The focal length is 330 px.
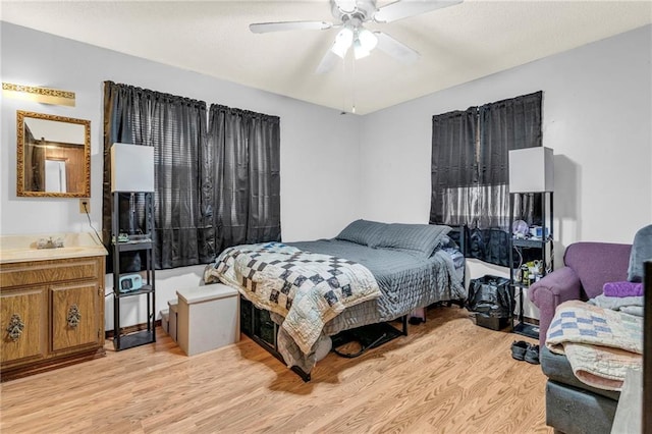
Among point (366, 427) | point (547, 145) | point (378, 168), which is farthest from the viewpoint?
point (378, 168)

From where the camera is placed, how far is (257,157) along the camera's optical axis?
3.75m

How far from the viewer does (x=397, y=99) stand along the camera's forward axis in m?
4.15

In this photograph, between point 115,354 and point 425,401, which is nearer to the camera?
point 425,401

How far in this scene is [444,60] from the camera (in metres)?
3.06

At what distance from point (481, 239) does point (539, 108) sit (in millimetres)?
1376

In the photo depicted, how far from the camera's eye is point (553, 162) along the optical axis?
116 inches

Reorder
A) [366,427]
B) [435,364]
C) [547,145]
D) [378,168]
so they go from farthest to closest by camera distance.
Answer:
[378,168], [547,145], [435,364], [366,427]

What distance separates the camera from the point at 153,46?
110 inches

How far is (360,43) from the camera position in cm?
229

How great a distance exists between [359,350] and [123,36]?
3169mm

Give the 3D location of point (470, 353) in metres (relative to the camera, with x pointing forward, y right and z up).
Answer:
(2.60, 1.14, -1.08)

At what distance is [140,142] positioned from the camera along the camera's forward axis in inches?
118

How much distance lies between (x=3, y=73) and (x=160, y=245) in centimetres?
172

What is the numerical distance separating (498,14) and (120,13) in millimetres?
2699

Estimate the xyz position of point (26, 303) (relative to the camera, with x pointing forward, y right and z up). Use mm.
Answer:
(2230, -2034, -585)

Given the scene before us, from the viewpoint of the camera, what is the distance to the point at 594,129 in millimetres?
2779

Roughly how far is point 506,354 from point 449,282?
815 mm

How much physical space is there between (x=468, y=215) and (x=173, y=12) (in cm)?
327

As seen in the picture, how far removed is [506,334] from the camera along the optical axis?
295 cm

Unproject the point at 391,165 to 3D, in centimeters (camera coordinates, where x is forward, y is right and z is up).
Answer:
(445, 89, 70)

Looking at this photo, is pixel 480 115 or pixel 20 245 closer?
pixel 20 245

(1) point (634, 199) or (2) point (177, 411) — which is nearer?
(2) point (177, 411)
